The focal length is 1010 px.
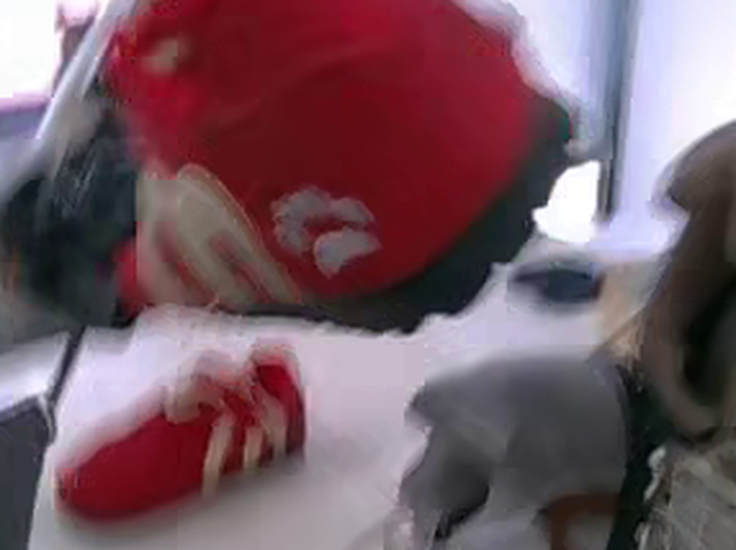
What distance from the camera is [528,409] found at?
284 millimetres

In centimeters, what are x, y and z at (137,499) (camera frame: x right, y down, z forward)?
(-13.3, 13.0, 56.7)

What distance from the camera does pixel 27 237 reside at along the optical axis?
1.005 feet

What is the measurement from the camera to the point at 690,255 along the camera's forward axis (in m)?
0.275

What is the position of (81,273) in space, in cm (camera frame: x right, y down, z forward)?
(-8.6, 0.0, 30.2)

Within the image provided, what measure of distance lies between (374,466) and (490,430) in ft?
1.172

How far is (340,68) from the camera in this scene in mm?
165

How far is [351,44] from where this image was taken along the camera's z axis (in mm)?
165

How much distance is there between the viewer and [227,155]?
175 millimetres

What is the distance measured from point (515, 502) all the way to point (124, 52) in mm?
164

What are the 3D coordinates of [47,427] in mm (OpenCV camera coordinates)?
(-32, 15, 100)

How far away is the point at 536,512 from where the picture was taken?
0.281m

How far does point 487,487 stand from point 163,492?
31.4 centimetres

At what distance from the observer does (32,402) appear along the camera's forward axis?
3.79 inches

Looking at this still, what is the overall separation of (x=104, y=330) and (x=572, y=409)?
145mm

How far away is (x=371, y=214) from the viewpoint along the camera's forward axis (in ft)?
0.575
